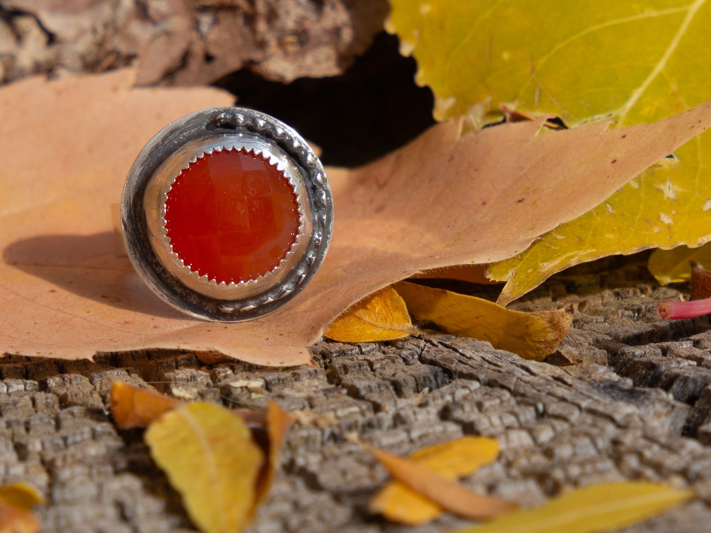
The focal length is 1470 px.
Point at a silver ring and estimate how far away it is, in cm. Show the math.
Position in the image: (187, 216)
Edge pixels: (204, 317), (248, 109)
Span in pixels = √((248 − 204)² + (317 − 109)²) = 213 px
Actual span ≈ 1.8 cm
Depth = focal length × actual span ÷ span in pixels = 1470 × 1.8 ÷ 213 = 12.4 cm
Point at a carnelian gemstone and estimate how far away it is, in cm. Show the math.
Position in the image: (232, 215)
Edge pixels: (167, 200), (298, 232)
Span in pixels = √((298 − 167)² + (232 − 200)²) = 135 px
Actual span ≈ 1.1 cm
Depth = focal length × actual span ÷ span in pixels = 1470 × 1.1 ÷ 135 = 12.0 cm
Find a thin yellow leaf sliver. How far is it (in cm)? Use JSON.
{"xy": [550, 523], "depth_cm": 9.6}
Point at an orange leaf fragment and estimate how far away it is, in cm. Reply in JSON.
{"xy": [443, 488], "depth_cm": 9.9}
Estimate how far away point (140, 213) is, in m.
0.125
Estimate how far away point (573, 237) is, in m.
0.125
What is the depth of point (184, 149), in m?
0.124
